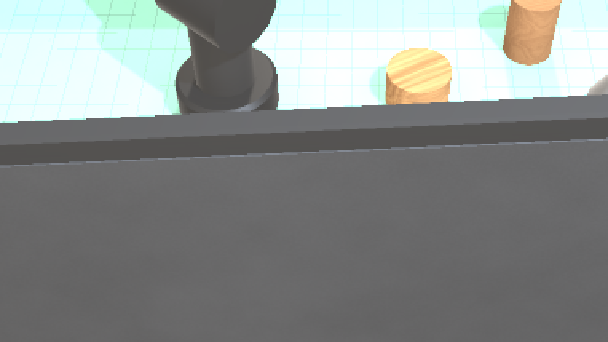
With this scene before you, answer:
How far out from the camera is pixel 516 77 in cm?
93.8

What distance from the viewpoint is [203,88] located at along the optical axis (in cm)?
88.7

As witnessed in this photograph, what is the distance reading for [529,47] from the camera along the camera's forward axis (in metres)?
0.929

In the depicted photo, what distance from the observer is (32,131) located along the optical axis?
0.841 feet
